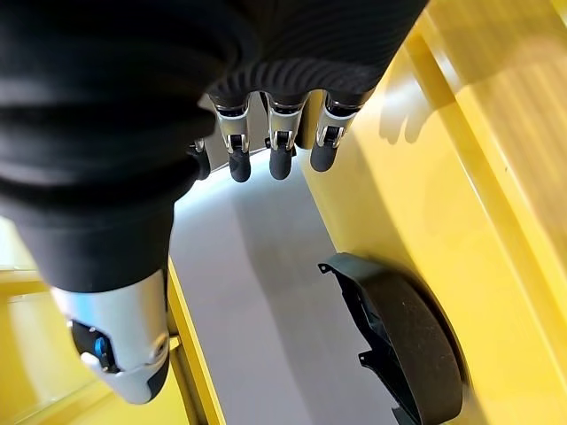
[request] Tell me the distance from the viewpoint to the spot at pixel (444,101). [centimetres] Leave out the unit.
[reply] 12.8
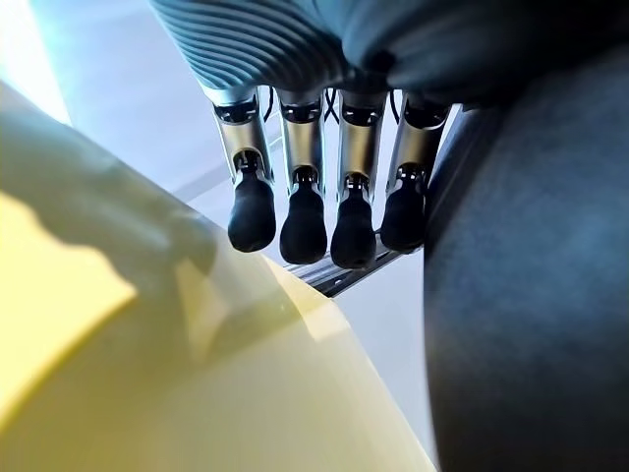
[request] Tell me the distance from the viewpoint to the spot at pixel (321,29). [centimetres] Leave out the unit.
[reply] 6.4
